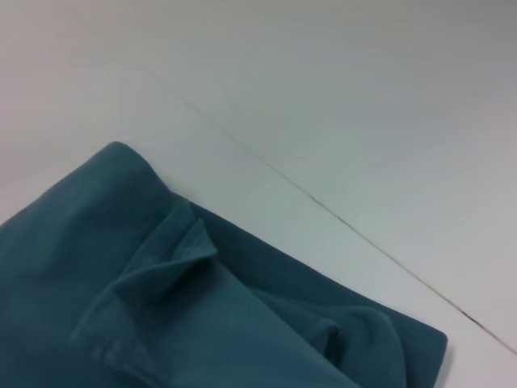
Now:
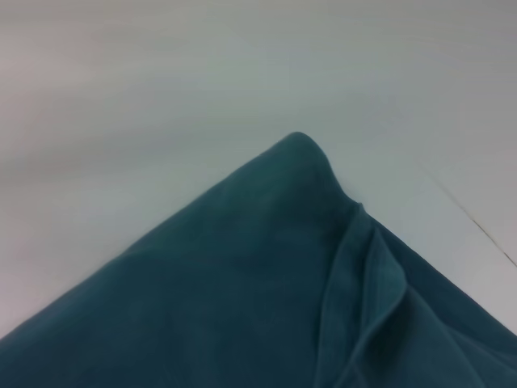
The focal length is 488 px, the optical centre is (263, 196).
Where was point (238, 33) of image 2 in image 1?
[51, 57]
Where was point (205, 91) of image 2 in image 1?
[19, 122]
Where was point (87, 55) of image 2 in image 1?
out of view
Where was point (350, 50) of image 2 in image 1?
[172, 56]
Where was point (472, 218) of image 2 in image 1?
[303, 191]
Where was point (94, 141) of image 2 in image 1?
out of view
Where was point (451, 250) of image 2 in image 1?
[286, 224]
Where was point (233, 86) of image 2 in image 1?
[50, 111]
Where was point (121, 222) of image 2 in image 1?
out of view
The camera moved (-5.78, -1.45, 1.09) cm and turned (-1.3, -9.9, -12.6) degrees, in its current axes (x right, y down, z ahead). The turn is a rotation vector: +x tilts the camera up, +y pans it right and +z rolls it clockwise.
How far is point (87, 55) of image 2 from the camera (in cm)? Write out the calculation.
In image 1: out of view, so can't triangulate
Depth ≈ 40.8 cm
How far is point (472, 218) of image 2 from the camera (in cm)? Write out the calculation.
In image 1: (303, 191)
Lens distortion: small
Corrected for the turn = (303, 191) rotated by (1.3, 9.9, 12.6) degrees = (391, 198)
Disparity in x = 391 - 472 = -81 px
Pixels from centre = 391 - 263 = 128 px
Depth = (focal length × move right - pixels from centre × move ahead) / disparity = (488 × (-5.78) - 128 × 1.09) / (-81) = (-2820.64 - 139.52) / (-81) = -2960.16 / (-81) = 36.5 cm
